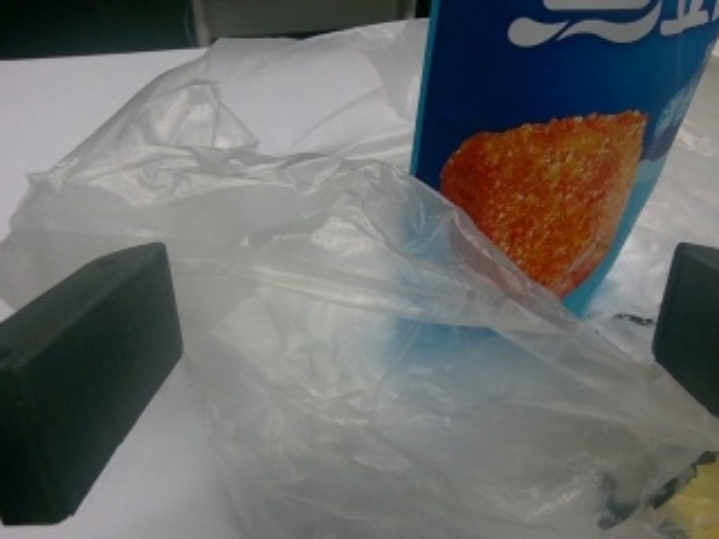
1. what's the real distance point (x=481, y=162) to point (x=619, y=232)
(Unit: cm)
8.5
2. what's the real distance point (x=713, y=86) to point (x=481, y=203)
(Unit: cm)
24.6
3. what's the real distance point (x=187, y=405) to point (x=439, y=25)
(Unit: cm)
15.2
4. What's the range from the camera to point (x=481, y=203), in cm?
14.9
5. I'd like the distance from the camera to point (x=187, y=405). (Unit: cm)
18.3
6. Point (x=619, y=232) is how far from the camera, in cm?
18.8
